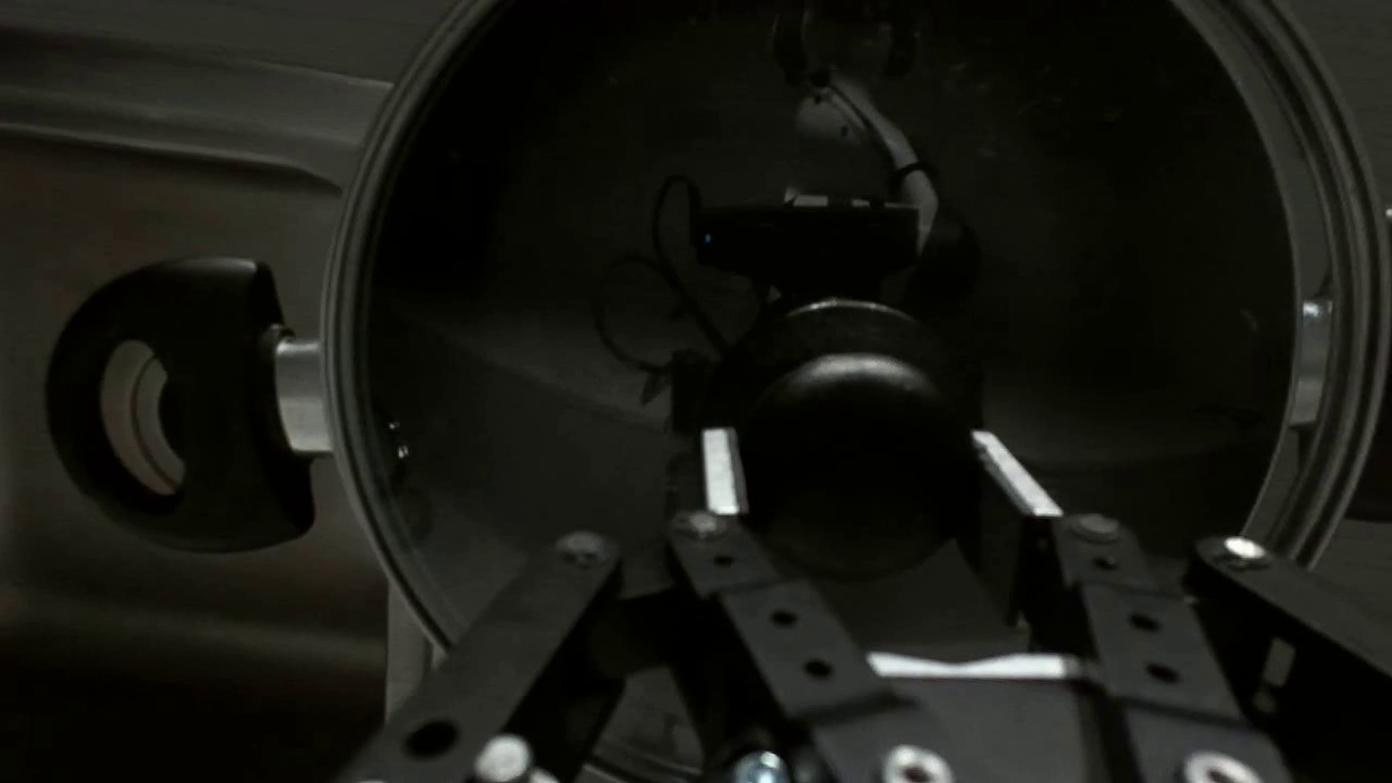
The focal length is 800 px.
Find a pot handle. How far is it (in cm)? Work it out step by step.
Pixel: (196, 306)
Endpoints: (150, 267), (195, 550)
Span in the image = √((195 − 150)² + (550 − 267)²) = 287 px
True span ≈ 7.8 cm
Depth = focal length × true span ÷ span in the image = 800 × 7.8 ÷ 287 = 21.7 cm
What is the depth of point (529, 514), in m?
0.243
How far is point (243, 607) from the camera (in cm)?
55.0
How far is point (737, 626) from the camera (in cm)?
9.5
